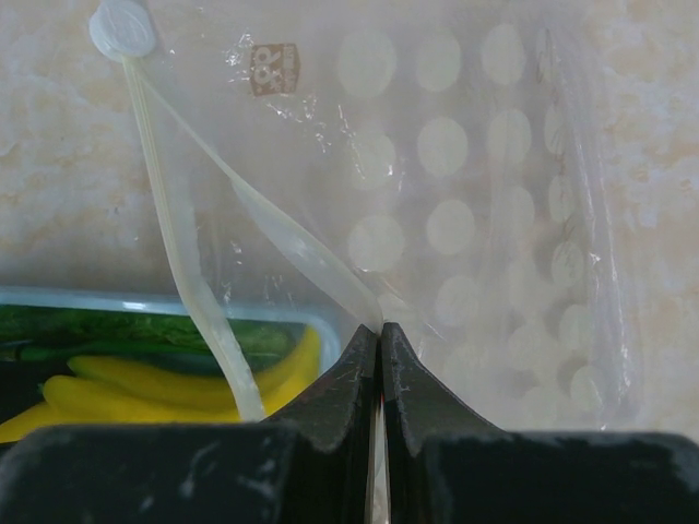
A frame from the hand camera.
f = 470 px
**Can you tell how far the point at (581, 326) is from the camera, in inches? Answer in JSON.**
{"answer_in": 11.8}

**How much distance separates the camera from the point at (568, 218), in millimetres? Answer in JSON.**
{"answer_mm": 297}

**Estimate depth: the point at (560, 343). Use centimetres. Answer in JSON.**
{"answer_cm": 30.3}

